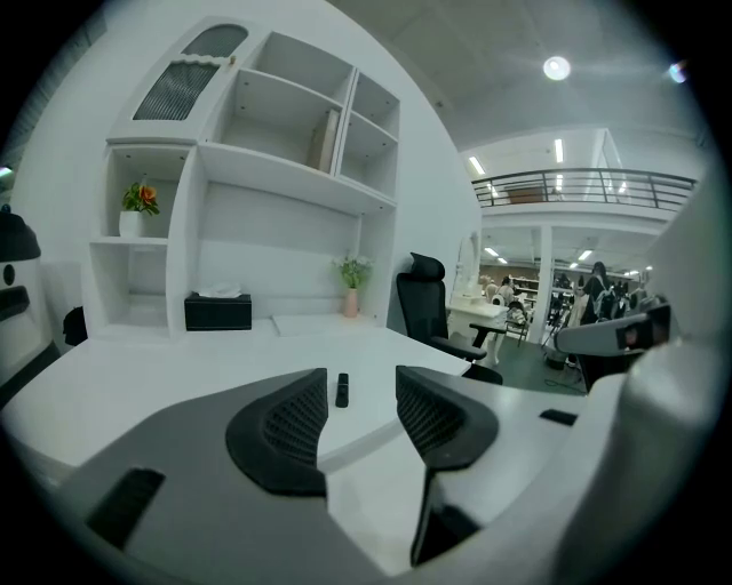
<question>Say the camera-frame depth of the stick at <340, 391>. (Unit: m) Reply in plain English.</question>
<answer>The estimated depth of the stick at <340, 391> from the camera is 0.255 m.</answer>
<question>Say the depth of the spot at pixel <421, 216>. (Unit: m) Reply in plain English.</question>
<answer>The estimated depth of the spot at pixel <421, 216> from the camera is 1.121 m.</answer>
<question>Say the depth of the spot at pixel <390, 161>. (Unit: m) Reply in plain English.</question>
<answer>The estimated depth of the spot at pixel <390, 161> from the camera is 0.660 m.</answer>
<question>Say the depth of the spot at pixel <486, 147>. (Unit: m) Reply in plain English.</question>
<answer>The estimated depth of the spot at pixel <486, 147> from the camera is 2.996 m.</answer>
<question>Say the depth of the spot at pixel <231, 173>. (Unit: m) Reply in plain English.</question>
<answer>The estimated depth of the spot at pixel <231, 173> from the camera is 0.403 m.</answer>
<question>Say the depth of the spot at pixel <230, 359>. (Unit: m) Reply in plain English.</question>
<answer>The estimated depth of the spot at pixel <230, 359> from the camera is 0.306 m.</answer>
